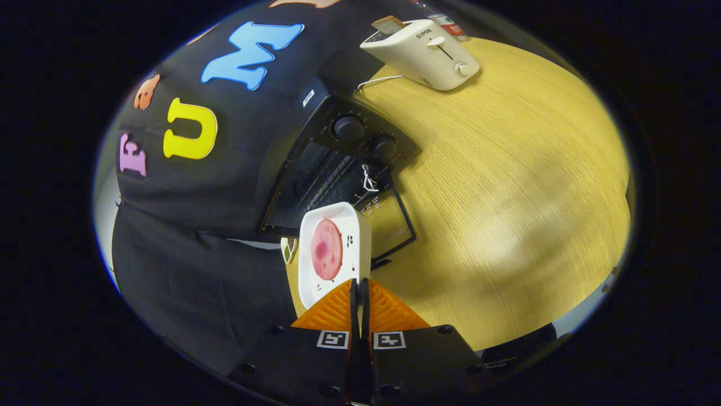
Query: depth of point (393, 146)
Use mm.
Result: Somewhere near 243 millimeters.
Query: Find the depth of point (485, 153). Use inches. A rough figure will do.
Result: Estimated at 8 inches.
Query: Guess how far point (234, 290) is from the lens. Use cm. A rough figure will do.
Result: It's 53 centimeters away.
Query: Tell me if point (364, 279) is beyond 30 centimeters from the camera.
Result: No
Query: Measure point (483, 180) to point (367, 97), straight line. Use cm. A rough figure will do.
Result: Around 48 centimeters, point to point.
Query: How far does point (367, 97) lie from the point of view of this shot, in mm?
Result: Around 481 millimeters.
